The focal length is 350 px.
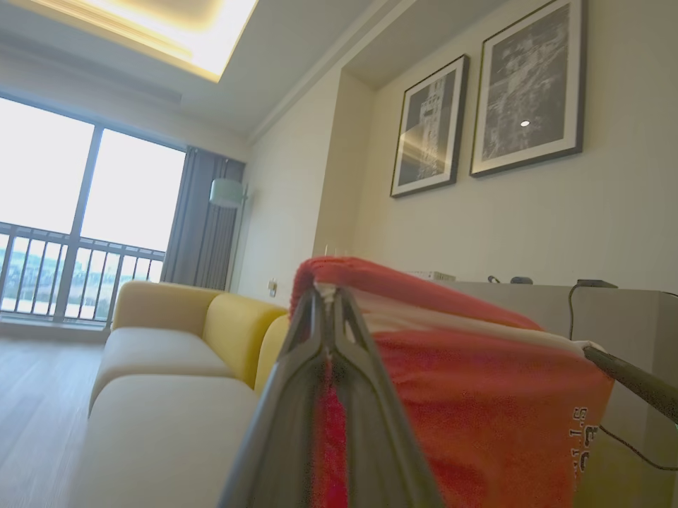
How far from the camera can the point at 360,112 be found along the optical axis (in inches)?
80.23

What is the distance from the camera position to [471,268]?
4.328 feet

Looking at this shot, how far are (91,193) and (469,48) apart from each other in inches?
119.57

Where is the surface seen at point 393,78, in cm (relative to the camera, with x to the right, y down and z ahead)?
(30.7, -100.9, 196.3)

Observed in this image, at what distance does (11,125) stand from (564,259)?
3780 mm

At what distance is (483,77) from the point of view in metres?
1.399

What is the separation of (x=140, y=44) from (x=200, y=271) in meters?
1.835

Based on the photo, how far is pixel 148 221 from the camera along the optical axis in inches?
120.28

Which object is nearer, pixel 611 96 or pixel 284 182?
pixel 611 96

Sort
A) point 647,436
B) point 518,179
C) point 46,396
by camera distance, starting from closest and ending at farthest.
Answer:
1. point 647,436
2. point 518,179
3. point 46,396

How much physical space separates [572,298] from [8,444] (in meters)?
1.955

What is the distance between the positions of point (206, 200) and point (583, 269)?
9.758 ft

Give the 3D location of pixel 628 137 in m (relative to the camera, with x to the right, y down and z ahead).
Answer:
(0.801, -0.324, 0.956)

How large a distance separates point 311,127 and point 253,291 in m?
1.218

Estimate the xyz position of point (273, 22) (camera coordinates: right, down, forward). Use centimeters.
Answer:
(-38.4, -136.6, 195.6)

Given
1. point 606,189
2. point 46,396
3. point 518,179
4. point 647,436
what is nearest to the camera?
point 647,436

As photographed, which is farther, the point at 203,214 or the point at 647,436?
the point at 203,214

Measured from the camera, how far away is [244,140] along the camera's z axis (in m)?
3.281

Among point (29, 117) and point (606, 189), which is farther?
point (29, 117)

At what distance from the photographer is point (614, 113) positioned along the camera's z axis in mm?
991

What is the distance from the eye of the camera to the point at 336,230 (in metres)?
1.940

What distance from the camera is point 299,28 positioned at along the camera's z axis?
1973mm

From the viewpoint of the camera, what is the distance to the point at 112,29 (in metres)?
2.087
